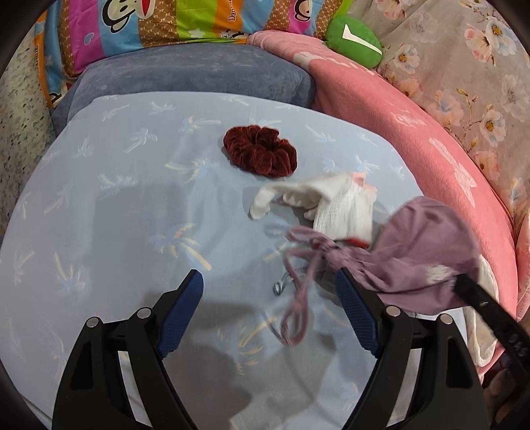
Between the blue-grey cushion located at (199, 76) and the dark red scrunchie located at (260, 150), what's closest to the camera?
Answer: dark red scrunchie
Could you tell me the width of the dark red scrunchie located at (260, 150), in millimetres? Number only.
Answer: 85
The bag located at (427, 251) is how far from the camera, in millimetres? Number only.
Answer: 138
The blue-grey cushion located at (199, 76) and the dark red scrunchie located at (260, 150): distance, in millimetres? Number only.
Answer: 344
